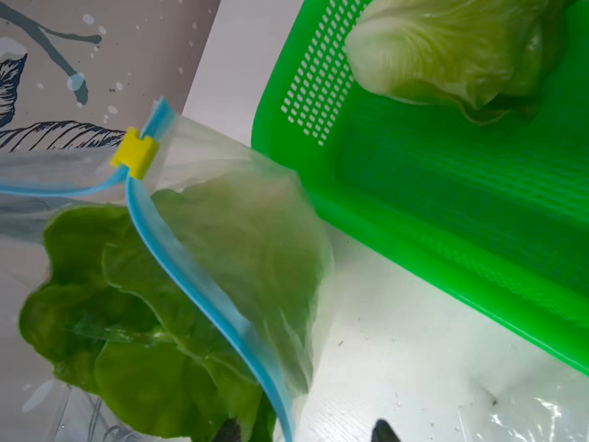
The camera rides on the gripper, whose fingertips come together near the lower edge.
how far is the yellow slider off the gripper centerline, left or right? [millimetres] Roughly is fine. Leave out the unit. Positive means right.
-56
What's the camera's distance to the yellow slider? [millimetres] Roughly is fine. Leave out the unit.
105
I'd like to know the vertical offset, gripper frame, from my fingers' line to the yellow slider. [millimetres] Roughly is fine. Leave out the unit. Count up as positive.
+69
